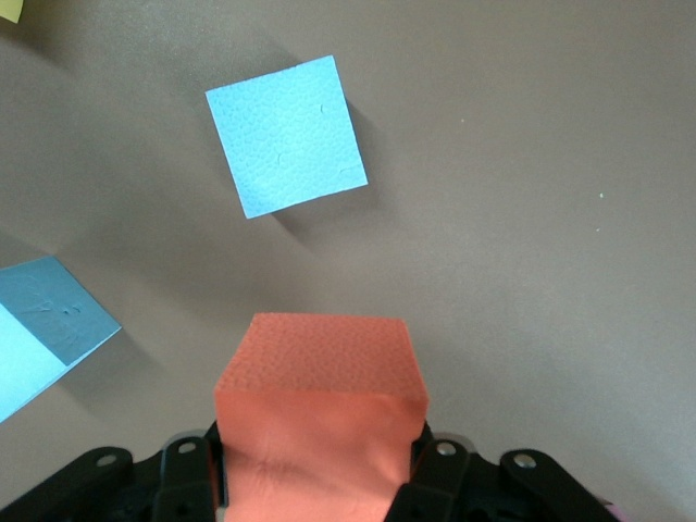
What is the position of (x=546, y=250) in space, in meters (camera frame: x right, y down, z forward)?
(0.126, -0.010, 0.271)

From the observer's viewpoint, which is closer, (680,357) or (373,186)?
(373,186)

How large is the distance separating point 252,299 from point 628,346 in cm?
25.7

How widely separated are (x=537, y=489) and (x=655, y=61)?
271mm

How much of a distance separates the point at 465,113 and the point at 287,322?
0.567 ft

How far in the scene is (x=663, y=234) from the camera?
273 mm

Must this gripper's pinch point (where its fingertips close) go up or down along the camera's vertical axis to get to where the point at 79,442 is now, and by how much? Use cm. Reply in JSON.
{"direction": "down", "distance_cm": 5.8}

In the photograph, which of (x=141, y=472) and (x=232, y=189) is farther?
(x=232, y=189)

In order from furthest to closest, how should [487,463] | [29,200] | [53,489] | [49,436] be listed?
1. [49,436]
2. [29,200]
3. [487,463]
4. [53,489]

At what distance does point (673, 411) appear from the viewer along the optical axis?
0.301m

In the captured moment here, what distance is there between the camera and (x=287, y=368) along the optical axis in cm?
12.8

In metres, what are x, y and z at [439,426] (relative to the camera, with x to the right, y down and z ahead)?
(0.062, 0.113, 0.294)

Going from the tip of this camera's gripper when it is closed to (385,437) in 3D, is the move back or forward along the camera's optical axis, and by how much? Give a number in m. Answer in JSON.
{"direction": "back", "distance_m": 0.042}

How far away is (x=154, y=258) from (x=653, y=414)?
1.178ft

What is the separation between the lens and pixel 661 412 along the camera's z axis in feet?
0.985

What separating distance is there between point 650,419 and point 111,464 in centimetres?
34.4

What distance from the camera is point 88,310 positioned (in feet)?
0.831

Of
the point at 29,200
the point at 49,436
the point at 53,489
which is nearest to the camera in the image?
the point at 53,489

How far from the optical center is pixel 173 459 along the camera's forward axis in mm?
108

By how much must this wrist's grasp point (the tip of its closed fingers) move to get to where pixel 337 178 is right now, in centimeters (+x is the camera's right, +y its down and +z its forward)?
(0.4, -10.3, 3.2)

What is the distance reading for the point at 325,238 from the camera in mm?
263

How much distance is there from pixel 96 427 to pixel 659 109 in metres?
0.416

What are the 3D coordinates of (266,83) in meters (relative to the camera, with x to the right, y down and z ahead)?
(-0.037, -0.081, 0.186)

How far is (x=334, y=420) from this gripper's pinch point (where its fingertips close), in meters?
0.048

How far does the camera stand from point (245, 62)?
0.787 feet

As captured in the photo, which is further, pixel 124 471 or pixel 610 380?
pixel 610 380

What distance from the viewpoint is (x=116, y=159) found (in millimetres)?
247
